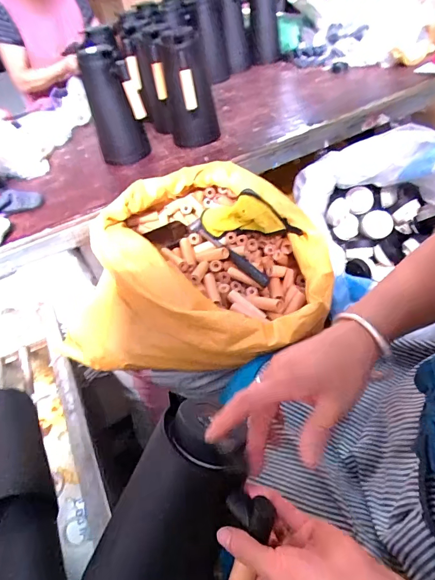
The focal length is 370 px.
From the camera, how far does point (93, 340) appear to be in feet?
2.341

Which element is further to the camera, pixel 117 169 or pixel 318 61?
pixel 318 61

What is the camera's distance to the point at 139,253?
0.662m

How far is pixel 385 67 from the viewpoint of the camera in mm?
1094

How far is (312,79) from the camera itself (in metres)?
1.143

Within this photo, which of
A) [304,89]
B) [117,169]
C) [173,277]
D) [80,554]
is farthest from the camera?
[304,89]

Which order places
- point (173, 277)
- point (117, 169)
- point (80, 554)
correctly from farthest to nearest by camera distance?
point (117, 169)
point (80, 554)
point (173, 277)

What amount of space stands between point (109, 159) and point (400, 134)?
28.03 inches

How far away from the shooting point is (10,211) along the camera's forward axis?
85.9cm

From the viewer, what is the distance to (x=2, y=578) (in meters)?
0.496

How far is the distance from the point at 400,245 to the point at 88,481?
86.7cm

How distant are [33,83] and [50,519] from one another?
1486 millimetres

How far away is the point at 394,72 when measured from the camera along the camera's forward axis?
1.070 m

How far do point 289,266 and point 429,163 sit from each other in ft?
1.258

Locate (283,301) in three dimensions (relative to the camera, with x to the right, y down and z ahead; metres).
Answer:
(0.120, 0.020, 0.678)

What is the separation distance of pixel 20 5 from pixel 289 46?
136.5 centimetres

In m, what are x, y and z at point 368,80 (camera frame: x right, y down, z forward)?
(0.426, -0.591, 1.061)

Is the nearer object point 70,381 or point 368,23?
point 70,381

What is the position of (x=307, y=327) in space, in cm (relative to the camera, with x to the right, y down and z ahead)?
(14.1, 6.0, 59.0)

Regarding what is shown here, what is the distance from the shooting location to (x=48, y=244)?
0.788m

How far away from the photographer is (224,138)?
0.985 meters

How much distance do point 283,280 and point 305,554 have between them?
49.2 cm

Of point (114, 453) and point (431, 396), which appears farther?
point (114, 453)
